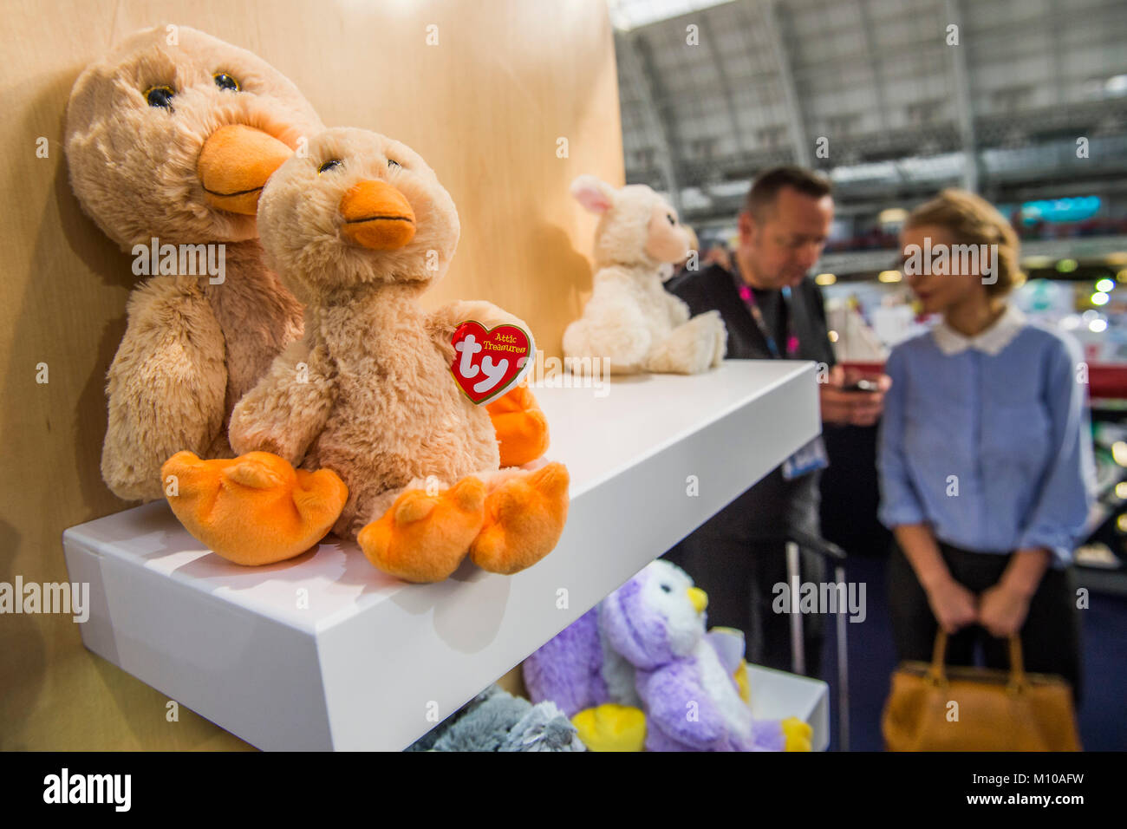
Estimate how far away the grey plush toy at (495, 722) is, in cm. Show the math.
Endpoints: (405, 749), (586, 749)
Physical size ≈ 21.0 cm
Size in the image = 586 − 405 = 181 px
Focal length ≈ 650 px
Depth = focal length × physical size / size in the image = 650 × 21.0 / 181 = 75.4 cm
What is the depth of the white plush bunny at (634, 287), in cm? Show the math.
Endpoints: (643, 184), (643, 373)
Physical size ≈ 31.6 cm
Size in the image = 373 − 184 = 189 px
Depth = focal length × physical size / size in the image = 650 × 31.6 / 189 = 108.7 cm
